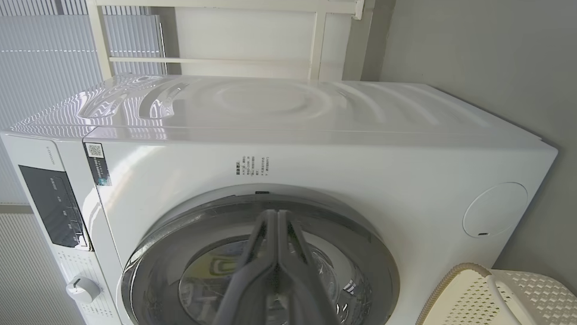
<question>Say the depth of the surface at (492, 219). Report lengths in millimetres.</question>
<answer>Around 464 millimetres</answer>
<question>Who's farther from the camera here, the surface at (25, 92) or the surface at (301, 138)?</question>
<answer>The surface at (25, 92)</answer>
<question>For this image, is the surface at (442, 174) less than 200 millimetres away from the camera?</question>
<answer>No</answer>
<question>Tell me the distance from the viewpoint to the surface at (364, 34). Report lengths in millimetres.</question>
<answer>Around 1009 millimetres</answer>
